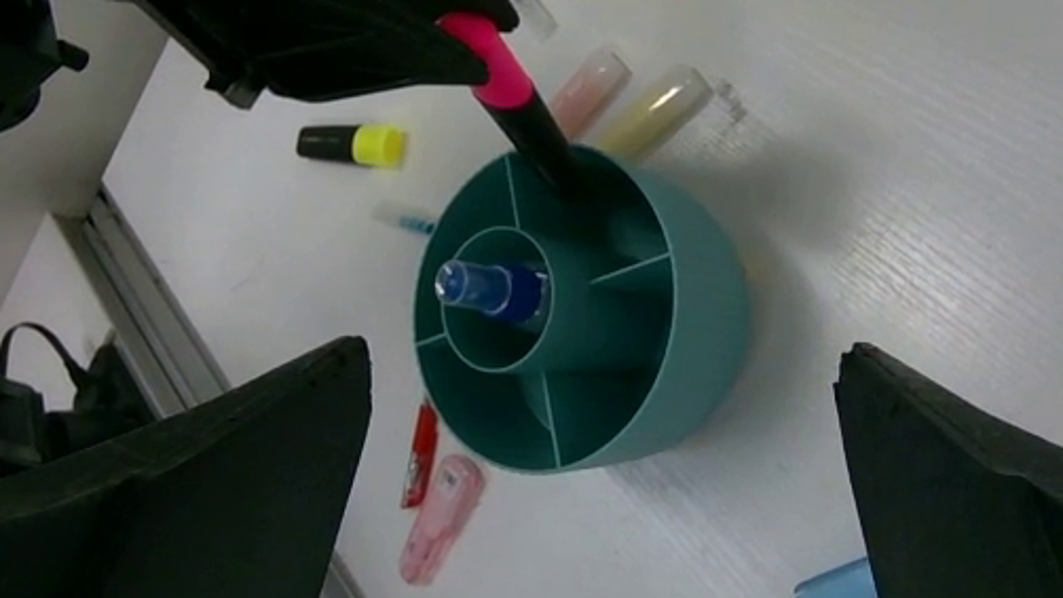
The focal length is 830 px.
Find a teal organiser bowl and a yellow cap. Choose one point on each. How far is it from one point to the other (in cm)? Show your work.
Teal organiser bowl: at (637, 353), depth ≈ 39.6 cm
Yellow cap: at (377, 142), depth ≈ 56.2 cm
Difference in the image plane ≈ 21.4 cm
Depth difference = 56.2 − 39.6 = 16.6 cm
Total distance = √(difference in the image plane² + depth difference²) = √(21.4² + 16.6²) = 27.1 cm
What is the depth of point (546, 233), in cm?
39.5
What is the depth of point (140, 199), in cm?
75.1
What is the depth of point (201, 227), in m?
0.69
